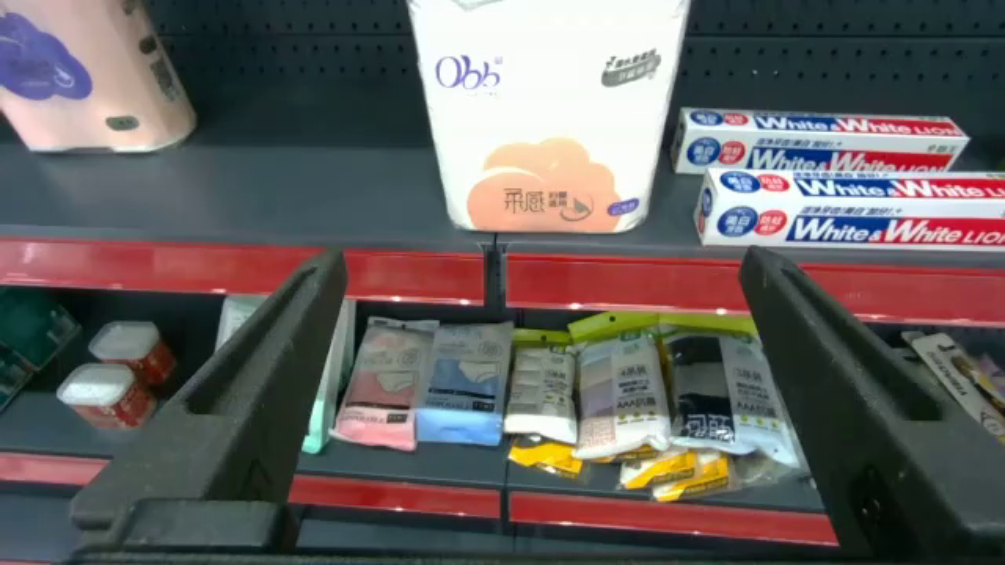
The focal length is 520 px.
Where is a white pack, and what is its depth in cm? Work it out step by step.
Pixel: (539, 408)
Endpoints: (509, 395), (570, 395)
Span in pixels = 570 − 509 = 61 px
Actual span ≈ 8.7 cm
Depth = focal length × actual span ÷ span in pixels = 520 × 8.7 ÷ 61 = 74.2 cm
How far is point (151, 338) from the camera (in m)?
0.795
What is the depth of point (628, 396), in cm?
68.2
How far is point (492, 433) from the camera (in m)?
0.707
